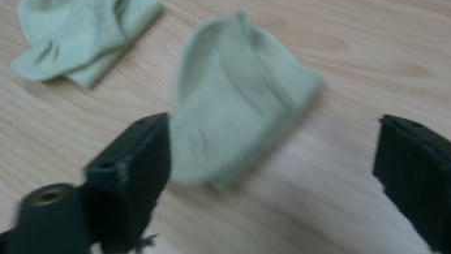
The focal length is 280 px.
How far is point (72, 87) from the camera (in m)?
0.180
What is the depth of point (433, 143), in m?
0.074
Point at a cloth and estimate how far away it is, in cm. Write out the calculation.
Location: (241, 103)
Edge pixels: (180, 70), (271, 148)
Apparent size = √((271 - 180)² + (148 - 70)²) = 120 px
Actual size ≈ 7.0 cm
Distance = focal length × actual size / apparent size = 280 × 7.0 / 120 = 16.3 cm
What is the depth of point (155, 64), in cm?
18.2
